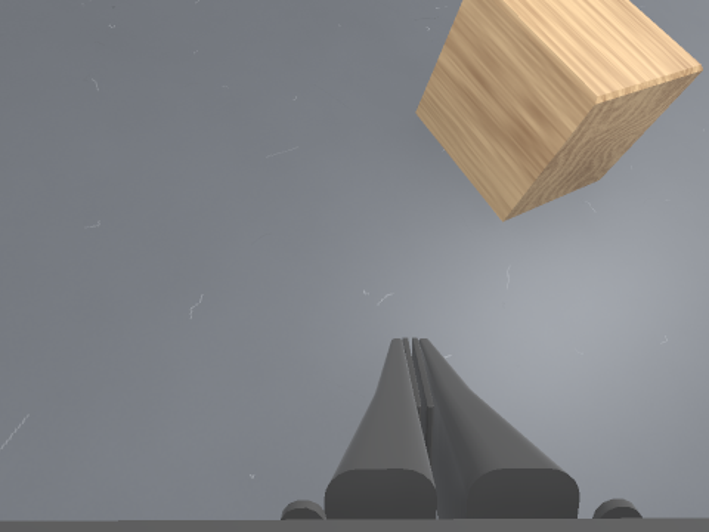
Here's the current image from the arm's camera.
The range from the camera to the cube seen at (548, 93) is 13.1 cm.
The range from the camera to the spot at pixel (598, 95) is 12.1 cm.
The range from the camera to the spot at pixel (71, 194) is 13.3 cm.
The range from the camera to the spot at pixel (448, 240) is 15.4 cm.
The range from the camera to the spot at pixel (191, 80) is 16.4 cm.
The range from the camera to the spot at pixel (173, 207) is 13.8 cm.
